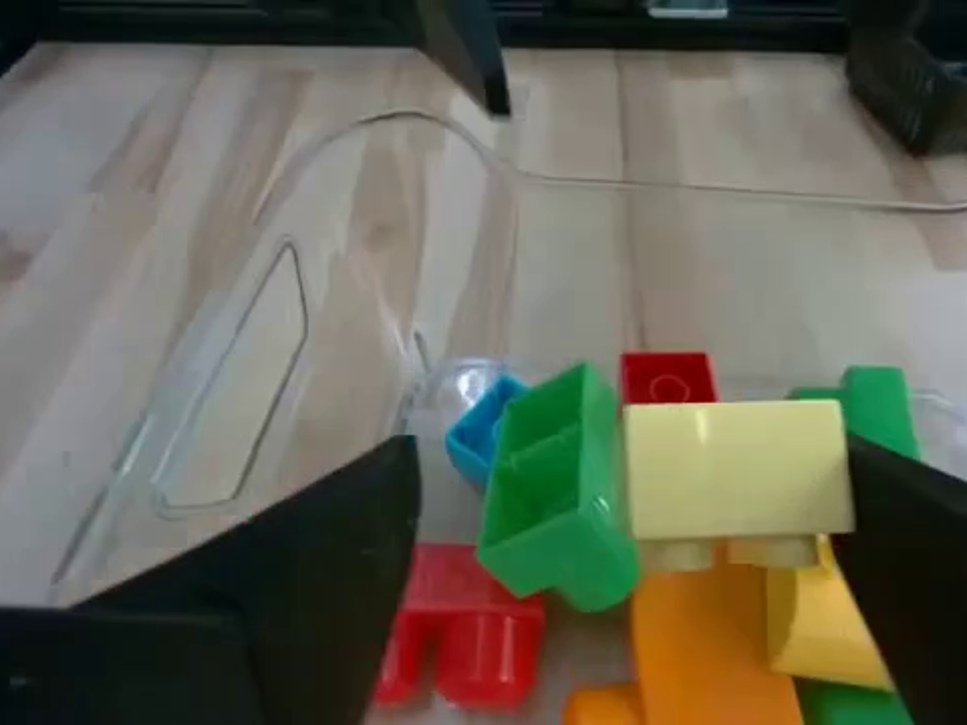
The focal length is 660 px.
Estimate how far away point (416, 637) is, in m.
0.182
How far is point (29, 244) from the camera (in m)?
0.305
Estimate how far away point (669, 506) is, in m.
0.092
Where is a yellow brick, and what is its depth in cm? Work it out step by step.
Position in the image: (738, 464)
Endpoints: (626, 473), (844, 466)
Size in pixels = sqrt((844 - 626)^2 + (473 - 466)^2) = 218 px
True size ≈ 3.1 cm
Depth = focal length * true size / size in pixels = 660 * 3.1 / 218 = 9.4 cm
